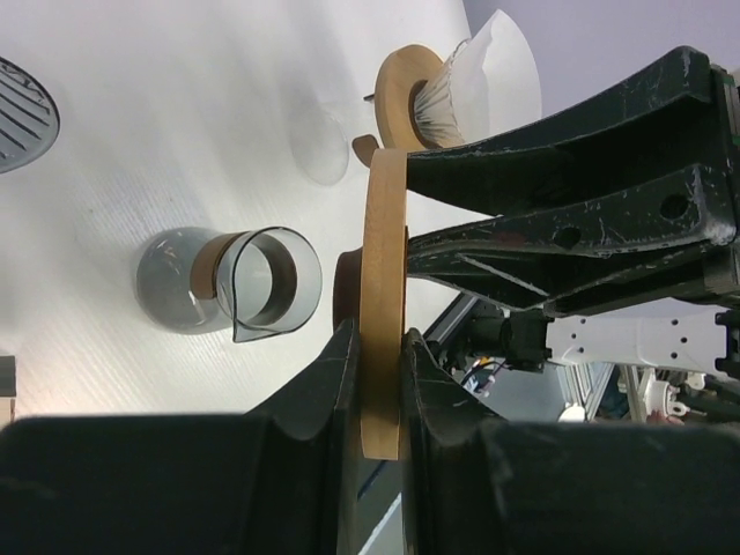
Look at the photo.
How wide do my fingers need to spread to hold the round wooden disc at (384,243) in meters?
0.012 m
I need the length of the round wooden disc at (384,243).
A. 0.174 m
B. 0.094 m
B
